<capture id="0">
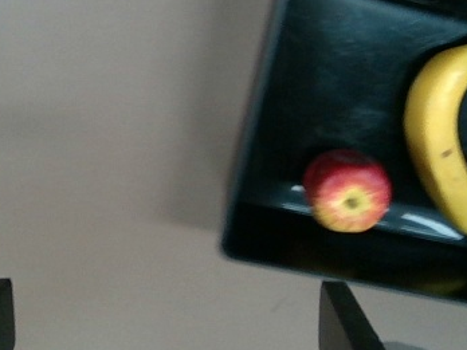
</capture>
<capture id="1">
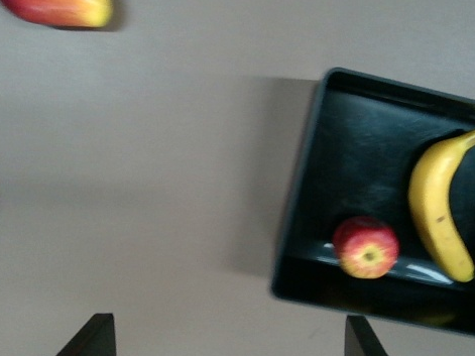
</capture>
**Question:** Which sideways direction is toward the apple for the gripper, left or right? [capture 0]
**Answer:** Right.

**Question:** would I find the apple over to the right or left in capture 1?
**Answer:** Right.

